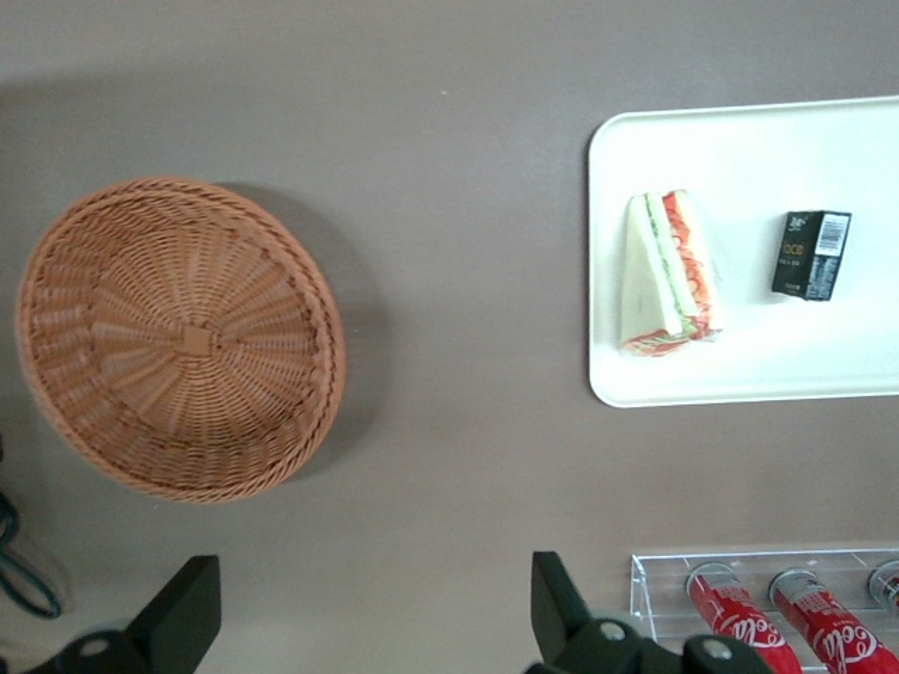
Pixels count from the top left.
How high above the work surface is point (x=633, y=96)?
Approximately 0.0 cm
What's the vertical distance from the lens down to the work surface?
Approximately 50.9 cm
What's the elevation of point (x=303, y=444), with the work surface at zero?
Approximately 5.6 cm
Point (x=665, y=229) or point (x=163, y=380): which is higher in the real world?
Point (x=665, y=229)
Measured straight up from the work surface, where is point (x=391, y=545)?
Approximately 0.0 cm
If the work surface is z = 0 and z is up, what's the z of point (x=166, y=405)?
Approximately 1.6 cm
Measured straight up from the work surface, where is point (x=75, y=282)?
Approximately 2.9 cm
